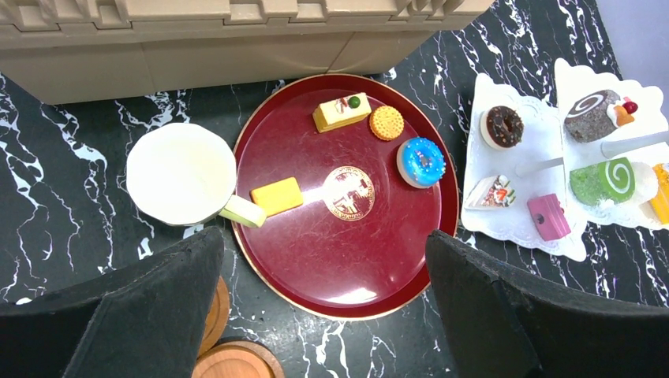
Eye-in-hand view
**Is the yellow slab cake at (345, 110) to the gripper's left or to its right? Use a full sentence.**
Relative to my fingers, the yellow slab cake at (345, 110) is on my right.

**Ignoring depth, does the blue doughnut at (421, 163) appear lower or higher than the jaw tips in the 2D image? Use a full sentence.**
In the 2D image, the blue doughnut at (421, 163) appears higher than the jaw tips.

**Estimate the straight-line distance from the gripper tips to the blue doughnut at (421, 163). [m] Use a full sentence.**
Measured from the fingertips, the blue doughnut at (421, 163) is 0.324 m away.

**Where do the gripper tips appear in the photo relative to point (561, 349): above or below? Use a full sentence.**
The gripper tips appear above point (561, 349) in the photo.

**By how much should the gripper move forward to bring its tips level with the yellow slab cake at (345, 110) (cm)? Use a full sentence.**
The fingertips would draw level with the yellow slab cake at (345, 110) after a forward move of 25.7 cm.

